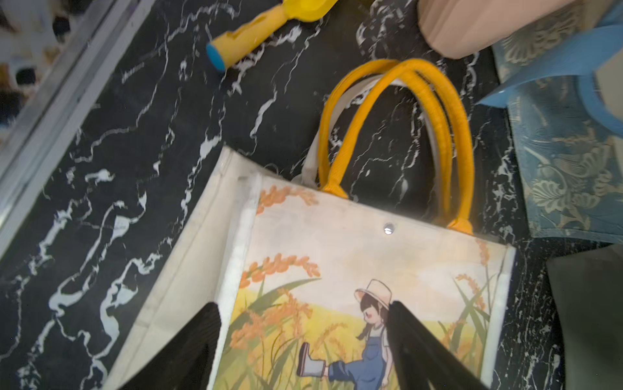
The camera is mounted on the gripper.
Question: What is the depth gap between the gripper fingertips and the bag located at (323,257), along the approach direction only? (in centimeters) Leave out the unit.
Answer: 10

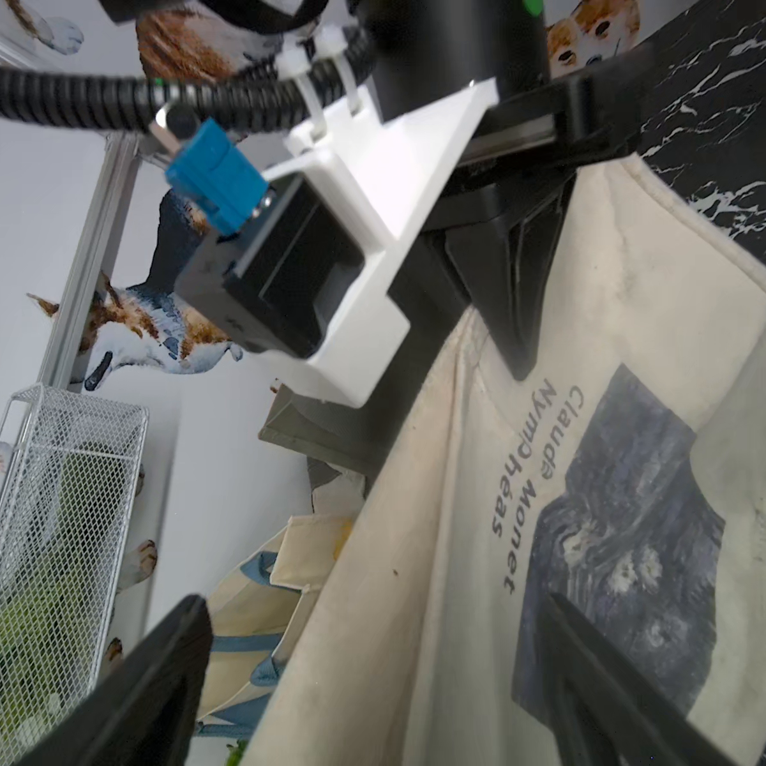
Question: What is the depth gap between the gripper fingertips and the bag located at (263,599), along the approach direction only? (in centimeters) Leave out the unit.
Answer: 26

